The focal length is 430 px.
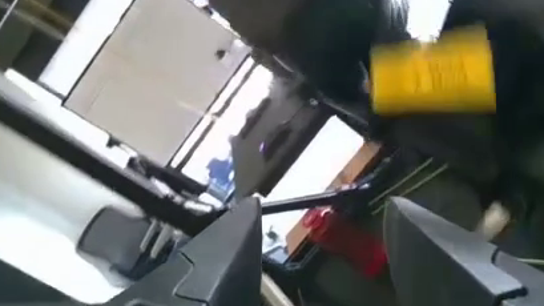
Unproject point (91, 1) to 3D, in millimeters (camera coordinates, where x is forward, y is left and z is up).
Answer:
(3292, 1366, 1145)

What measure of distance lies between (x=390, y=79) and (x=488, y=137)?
1.93 inches

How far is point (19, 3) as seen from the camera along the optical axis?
3.26 metres

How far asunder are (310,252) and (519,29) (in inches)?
27.65

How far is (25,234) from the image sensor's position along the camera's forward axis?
3.32 m

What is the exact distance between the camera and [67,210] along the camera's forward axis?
3737 millimetres

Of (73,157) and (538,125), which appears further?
(73,157)

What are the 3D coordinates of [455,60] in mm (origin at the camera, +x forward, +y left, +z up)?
(177, -78, 39)

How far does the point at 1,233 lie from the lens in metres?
3.20

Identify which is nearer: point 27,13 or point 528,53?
point 528,53

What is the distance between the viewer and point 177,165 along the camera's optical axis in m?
3.31

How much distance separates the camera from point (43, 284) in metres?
2.59

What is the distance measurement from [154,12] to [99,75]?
0.60 metres

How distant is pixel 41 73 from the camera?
3.45m

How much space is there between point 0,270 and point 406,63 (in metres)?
2.86

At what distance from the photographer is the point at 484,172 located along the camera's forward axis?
0.616 ft

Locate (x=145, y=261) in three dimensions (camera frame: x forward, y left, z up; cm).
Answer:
(341.4, 97.4, -83.9)

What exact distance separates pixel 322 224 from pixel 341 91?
423 mm

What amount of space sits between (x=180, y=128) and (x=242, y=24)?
10.337ft

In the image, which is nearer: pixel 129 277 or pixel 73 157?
pixel 73 157

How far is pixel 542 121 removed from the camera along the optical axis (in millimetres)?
179

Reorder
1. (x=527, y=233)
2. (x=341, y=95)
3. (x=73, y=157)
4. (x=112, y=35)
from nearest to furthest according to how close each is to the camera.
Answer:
1. (x=341, y=95)
2. (x=527, y=233)
3. (x=73, y=157)
4. (x=112, y=35)

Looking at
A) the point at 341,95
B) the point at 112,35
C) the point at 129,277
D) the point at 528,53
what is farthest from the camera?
the point at 129,277
